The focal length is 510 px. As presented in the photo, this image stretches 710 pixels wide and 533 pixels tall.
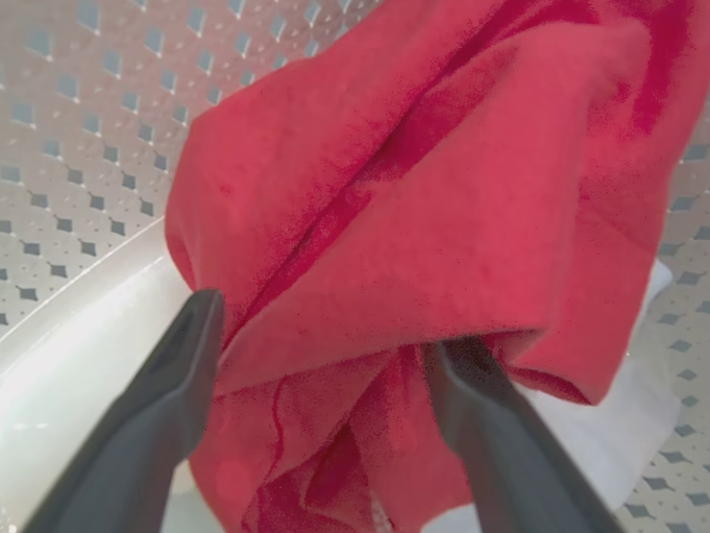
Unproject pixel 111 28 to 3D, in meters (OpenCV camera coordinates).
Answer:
(-0.060, -0.059, 0.121)

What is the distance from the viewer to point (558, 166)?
0.093 metres

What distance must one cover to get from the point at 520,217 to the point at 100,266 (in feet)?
0.510

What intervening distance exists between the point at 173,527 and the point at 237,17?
0.173 metres

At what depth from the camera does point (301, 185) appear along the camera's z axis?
12.1 centimetres

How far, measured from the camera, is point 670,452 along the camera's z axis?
7.11 inches

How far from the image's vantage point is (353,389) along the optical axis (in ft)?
0.369

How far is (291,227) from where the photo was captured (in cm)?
12.3

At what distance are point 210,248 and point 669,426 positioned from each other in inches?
6.85

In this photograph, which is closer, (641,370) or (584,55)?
(584,55)

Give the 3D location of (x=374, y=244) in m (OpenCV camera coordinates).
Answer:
(0.004, -0.004, 0.095)

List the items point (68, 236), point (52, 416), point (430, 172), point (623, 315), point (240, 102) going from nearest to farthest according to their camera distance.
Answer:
point (430, 172), point (623, 315), point (240, 102), point (68, 236), point (52, 416)

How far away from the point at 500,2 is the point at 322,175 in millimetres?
54

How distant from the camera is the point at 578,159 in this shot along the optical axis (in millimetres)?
97

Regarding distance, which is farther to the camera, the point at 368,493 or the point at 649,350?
the point at 649,350

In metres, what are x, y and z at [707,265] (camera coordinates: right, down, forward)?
(0.117, 0.000, 0.171)

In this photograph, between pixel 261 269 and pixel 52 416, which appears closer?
pixel 261 269

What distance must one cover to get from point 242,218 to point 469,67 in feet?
0.213

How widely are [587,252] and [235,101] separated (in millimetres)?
102

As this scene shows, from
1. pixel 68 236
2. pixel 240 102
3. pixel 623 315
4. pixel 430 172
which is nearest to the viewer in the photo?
pixel 430 172

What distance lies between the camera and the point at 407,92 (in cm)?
11.4

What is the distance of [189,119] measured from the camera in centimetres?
16.3

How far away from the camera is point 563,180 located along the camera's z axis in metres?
0.093
